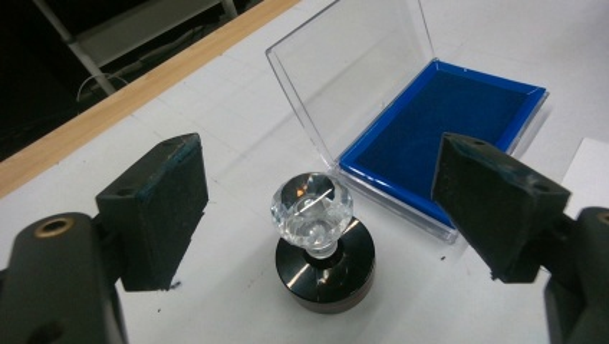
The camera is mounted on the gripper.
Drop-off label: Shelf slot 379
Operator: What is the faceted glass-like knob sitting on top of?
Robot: The knob is on top of a shiny, round dark base.
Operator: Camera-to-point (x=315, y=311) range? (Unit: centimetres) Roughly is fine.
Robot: 17 cm
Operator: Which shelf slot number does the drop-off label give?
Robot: Slot 379
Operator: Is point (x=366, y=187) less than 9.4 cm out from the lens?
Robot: No
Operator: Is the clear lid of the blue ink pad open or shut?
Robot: The clear lid is open.
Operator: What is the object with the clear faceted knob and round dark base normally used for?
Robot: Stamping marks onto paper
